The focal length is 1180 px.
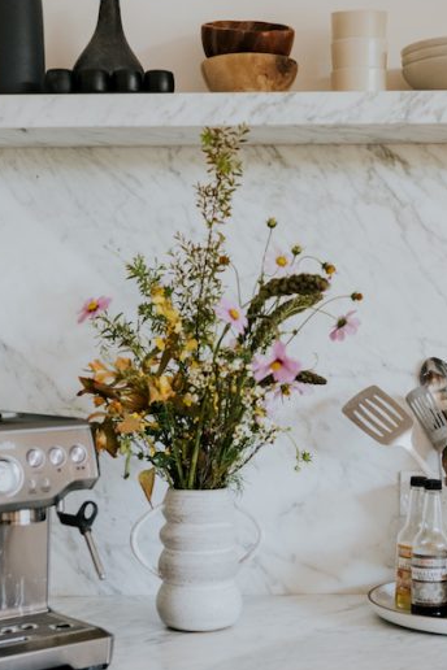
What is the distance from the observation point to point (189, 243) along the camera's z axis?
6.55 feet

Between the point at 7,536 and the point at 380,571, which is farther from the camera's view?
the point at 380,571

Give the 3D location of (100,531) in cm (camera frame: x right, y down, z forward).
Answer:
(-21, 33, 200)

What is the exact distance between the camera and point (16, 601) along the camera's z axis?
5.40ft

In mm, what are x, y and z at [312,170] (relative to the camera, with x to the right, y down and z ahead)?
(150, -276, 1999)

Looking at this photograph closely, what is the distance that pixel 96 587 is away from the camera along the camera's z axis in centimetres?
202

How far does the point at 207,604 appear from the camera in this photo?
5.69 ft

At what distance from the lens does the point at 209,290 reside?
5.75 feet

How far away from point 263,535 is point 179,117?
0.71 metres

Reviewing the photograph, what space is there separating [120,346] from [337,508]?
0.46 meters

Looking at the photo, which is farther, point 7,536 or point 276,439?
point 276,439

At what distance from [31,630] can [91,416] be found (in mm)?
334

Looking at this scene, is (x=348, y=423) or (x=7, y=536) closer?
(x=7, y=536)

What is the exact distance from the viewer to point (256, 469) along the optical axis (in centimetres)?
201

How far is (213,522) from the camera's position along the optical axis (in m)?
1.73

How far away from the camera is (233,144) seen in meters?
1.79

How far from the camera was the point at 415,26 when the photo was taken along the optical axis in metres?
1.98

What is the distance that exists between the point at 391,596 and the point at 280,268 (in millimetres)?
559

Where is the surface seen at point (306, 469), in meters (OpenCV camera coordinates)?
(0.14, 0.23, 2.00)

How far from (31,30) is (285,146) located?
45 cm

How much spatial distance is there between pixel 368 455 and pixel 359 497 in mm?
75
